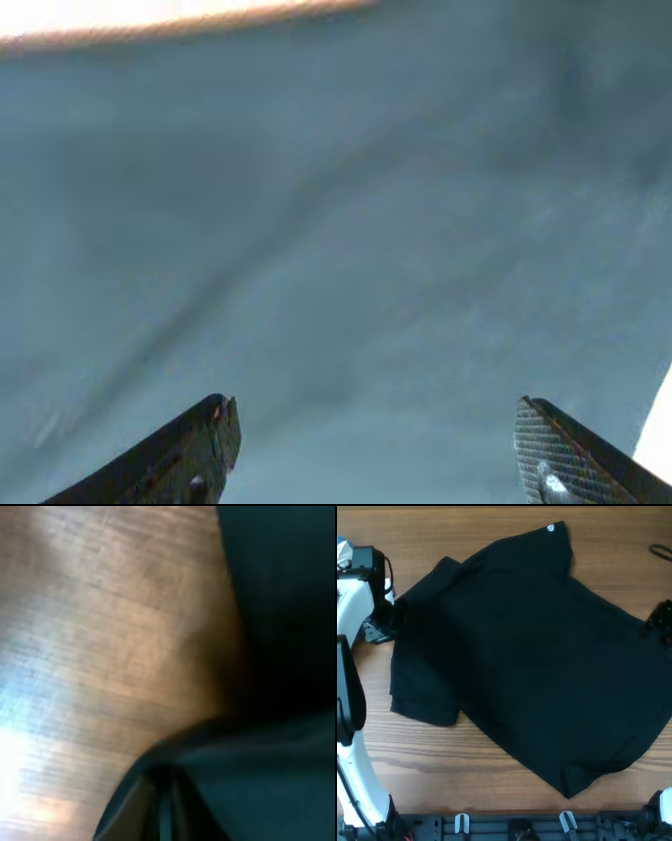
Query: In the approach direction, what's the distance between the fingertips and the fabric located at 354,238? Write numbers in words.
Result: Eight centimetres
